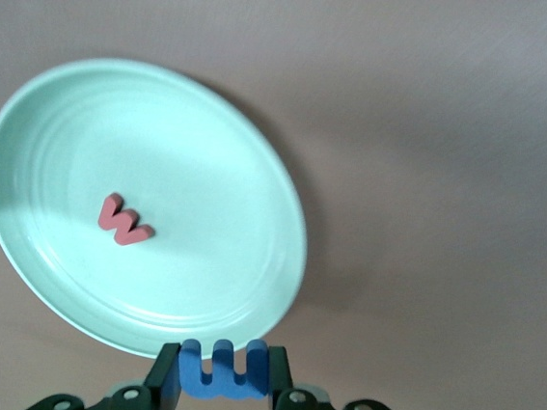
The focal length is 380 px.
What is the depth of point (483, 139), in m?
0.190
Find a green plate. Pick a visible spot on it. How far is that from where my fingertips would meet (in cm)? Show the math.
Where the fingertips would meet: pixel (223, 377), depth ≈ 16.4 cm
Green plate: pixel (95, 129), depth ≈ 21.8 cm
Forward = object depth − fingertip depth = 21.8 − 16.4 = 5.4 cm
Right of the fingertips ≈ -7.9 cm
Down from the fingertips ≈ -12.4 cm
Straight-line distance = √(forward² + right² + down²) = √(5.4² + (-7.9)² + (-12.4)²) = 15.7 cm
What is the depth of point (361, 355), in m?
0.275
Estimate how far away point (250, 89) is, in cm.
19.7
